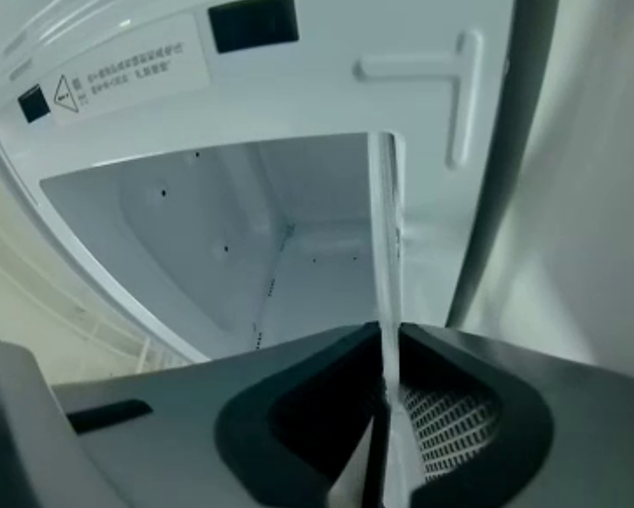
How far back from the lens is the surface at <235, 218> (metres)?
About 0.354 m
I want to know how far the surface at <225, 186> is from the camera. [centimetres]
About 32.8 cm
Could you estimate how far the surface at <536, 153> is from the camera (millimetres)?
About 67 mm
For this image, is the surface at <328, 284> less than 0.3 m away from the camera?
Nope
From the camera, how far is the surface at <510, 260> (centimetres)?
About 10.0 cm
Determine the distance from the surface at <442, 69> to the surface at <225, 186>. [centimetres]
About 31.5 cm
